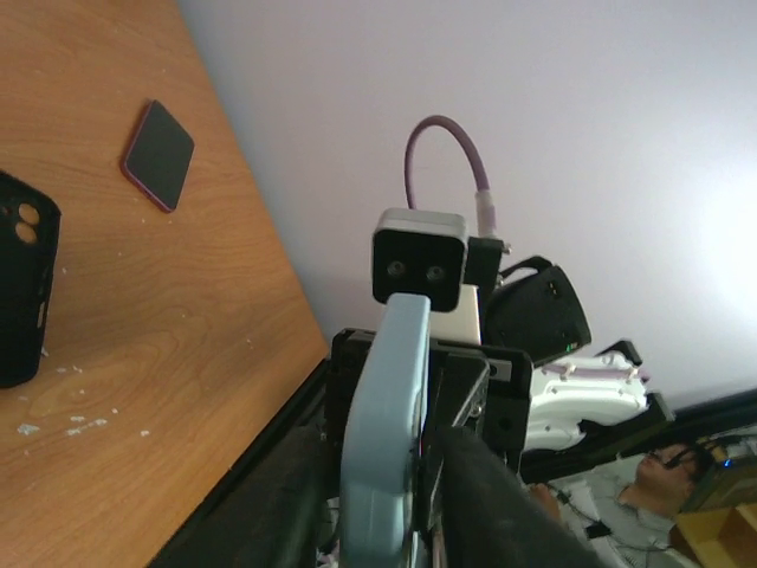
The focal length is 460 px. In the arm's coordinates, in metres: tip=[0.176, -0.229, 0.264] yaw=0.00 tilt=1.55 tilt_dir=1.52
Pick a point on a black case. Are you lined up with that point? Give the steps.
Black case: at (27, 263)
Going straight down, the gripper lands at: (381, 454)
Error right in the image ≈ -0.055 m
Error up in the image ≈ 0.219 m
Image right, in the arm's axes = (cos(yaw), sin(yaw)) = (cos(0.00), sin(0.00)) = (1.000, 0.000)
Image up, in the arm's axes = (-sin(yaw), cos(yaw)) = (0.000, 1.000)
Move = error right × image right + error up × image up = -0.055 × (1.000, 0.000) + 0.219 × (0.000, 1.000) = (-0.055, 0.219) m
Target = tip + move = (0.176, -0.229) + (-0.055, 0.219) = (0.121, -0.010) m
Distance to move = √((-0.055)² + 0.219²) = 0.226 m
Lined up (within 0.02 m)? 0.226 ≥ 0.02, so no
